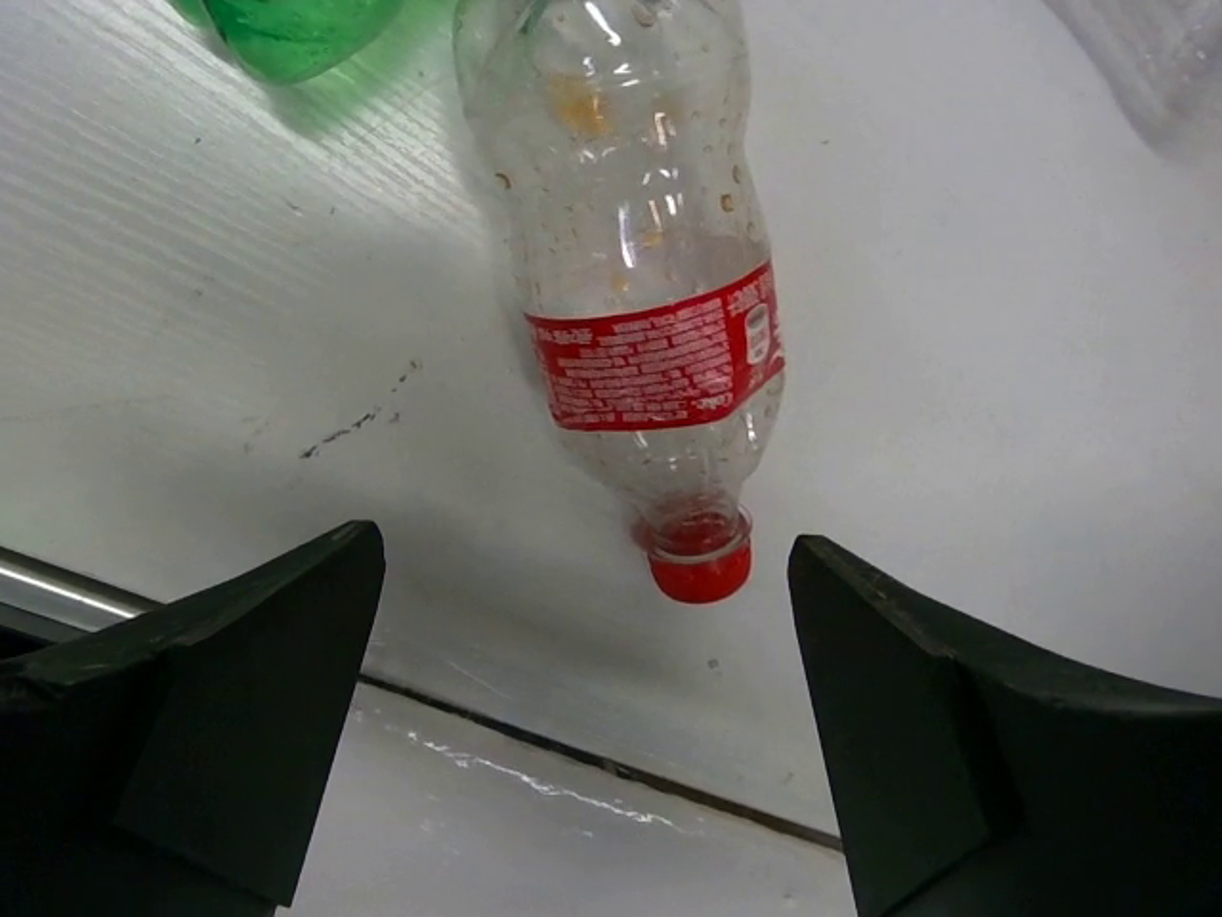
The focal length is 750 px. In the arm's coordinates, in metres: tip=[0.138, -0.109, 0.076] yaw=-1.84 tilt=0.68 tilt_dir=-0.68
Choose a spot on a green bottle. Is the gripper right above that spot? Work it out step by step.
Green bottle: at (287, 39)
Spot straight below the gripper: (515, 459)
Gap right in the picture ~ -0.047 m
Gap up in the picture ~ 0.097 m
Picture right, in the arm's axes = (cos(yaw), sin(yaw)) = (cos(-1.84), sin(-1.84)) = (-0.266, -0.964)
Picture up, in the arm's axes = (-sin(yaw), cos(yaw)) = (0.964, -0.266)
Move = gap right * picture right + gap up * picture up = -0.047 * (-0.266, -0.964) + 0.097 * (0.964, -0.266) = (0.106, 0.020) m
New position = tip + move = (0.138, -0.109) + (0.106, 0.020) = (0.244, -0.089) m
Length of the move = sqrt(0.106**2 + 0.020**2) = 0.108 m
Lined up (within 0.02 m)? 0.108 >= 0.02, so no
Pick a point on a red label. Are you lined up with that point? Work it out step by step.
Red label: at (680, 363)
Spot straight below the gripper: (515, 459)
Gap right in the picture ~ 0.029 m
Gap up in the picture ~ 0.033 m
Picture right, in the arm's axes = (cos(yaw), sin(yaw)) = (cos(-1.84), sin(-1.84)) = (-0.266, -0.964)
Picture up, in the arm's axes = (-sin(yaw), cos(yaw)) = (0.964, -0.266)
Move = gap right * picture right + gap up * picture up = 0.029 * (-0.266, -0.964) + 0.033 * (0.964, -0.266) = (0.024, -0.037) m
New position = tip + move = (0.138, -0.109) + (0.024, -0.037) = (0.162, -0.146) m
Length of the move = sqrt(0.024**2 + (-0.037)**2) = 0.044 m
Lined up (within 0.02 m)? 0.044 >= 0.02, so no
